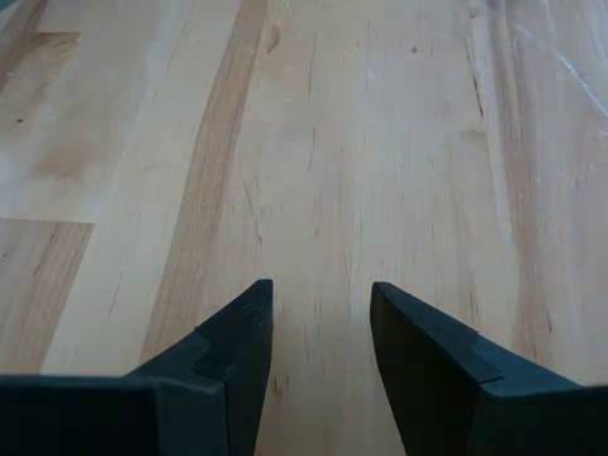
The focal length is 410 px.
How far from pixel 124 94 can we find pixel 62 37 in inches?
2.21

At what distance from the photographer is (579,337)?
0.111 m

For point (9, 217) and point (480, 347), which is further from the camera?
point (9, 217)

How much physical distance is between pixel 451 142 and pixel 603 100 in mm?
56

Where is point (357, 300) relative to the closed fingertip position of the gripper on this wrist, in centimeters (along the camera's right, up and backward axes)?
(1.0, -0.1, -1.0)

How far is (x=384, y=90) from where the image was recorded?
0.156 m

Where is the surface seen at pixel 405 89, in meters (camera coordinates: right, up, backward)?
(0.038, 0.052, -0.156)

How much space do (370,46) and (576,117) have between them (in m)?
0.079

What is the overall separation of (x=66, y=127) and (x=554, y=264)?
0.590 feet

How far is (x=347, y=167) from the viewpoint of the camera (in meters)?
0.141

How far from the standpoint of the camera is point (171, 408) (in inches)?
1.39

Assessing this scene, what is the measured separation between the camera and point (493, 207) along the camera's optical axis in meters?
0.131

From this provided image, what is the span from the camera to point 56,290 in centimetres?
12.8

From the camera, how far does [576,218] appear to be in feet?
0.417

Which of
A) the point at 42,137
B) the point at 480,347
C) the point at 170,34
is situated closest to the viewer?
the point at 480,347

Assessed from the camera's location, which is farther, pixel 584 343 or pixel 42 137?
pixel 42 137

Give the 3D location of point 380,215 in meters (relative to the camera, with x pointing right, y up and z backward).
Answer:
(0.024, 0.004, -0.132)

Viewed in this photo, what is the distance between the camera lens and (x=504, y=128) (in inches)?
5.67

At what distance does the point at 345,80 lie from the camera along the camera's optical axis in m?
0.160

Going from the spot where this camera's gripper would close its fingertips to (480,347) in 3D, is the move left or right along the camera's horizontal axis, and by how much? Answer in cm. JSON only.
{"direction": "right", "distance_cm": 2.4}

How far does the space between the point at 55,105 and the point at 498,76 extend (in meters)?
0.177

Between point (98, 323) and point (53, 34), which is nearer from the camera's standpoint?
point (98, 323)

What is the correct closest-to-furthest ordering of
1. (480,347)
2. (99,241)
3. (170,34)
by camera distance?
(480,347) → (99,241) → (170,34)

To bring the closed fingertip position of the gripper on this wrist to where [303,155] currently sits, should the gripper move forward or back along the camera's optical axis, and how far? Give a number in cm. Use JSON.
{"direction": "forward", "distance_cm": 3.6}

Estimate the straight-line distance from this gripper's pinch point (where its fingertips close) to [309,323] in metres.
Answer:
0.011

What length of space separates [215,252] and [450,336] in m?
0.079

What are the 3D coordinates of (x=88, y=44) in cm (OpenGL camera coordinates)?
(-9.9, 8.4, -18.3)
